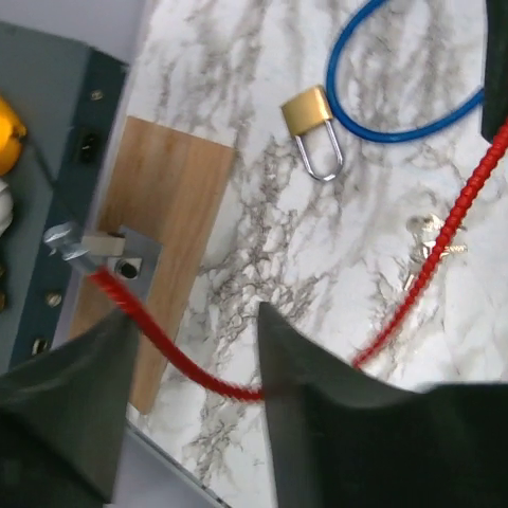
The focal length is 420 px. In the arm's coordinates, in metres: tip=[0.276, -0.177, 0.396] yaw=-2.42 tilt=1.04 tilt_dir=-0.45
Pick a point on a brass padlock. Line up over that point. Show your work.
Brass padlock: at (306, 111)
Where the gripper would land: (198, 311)
Offset right in the picture ≈ -0.095 m (as if seen from straight overhead; perspective puts the point's pixel right of the landing spot)
Offset up in the picture ≈ 0.215 m
Picture right, in the arm's axes = (cos(yaw), sin(yaw)) = (cos(-2.42), sin(-2.42)) = (-0.751, -0.661)
Picture up, in the arm's axes = (-sin(yaw), cos(yaw)) = (0.661, -0.751)
Move = offset right × picture right + offset up × picture up = -0.095 × (-0.751, -0.661) + 0.215 × (0.661, -0.751) = (0.213, -0.099) m
New position = tip + move = (0.276, -0.177) + (0.213, -0.099) = (0.489, -0.276) m
Distance to move = √(0.213² + (-0.099)²) = 0.235 m
Already lined up (within 0.02 m)? 0.235 ≥ 0.02, so no
